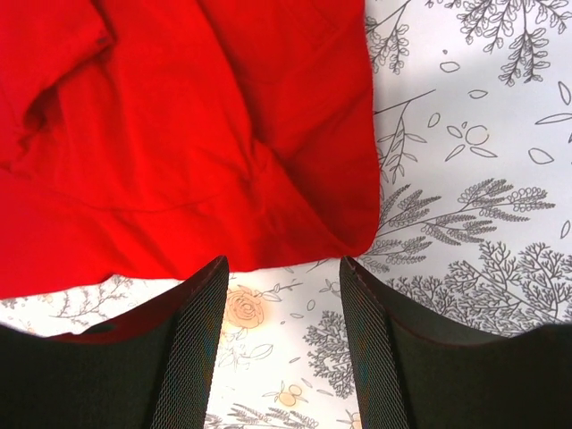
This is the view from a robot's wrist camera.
> In the camera's view, which direction should the gripper travel to get farther from the folded-over sleeve at 48,37, left or right?
right
> Seen from the camera, would moving leftward make the gripper's sideways miss of the folded-over sleeve at 48,37 worse?
no
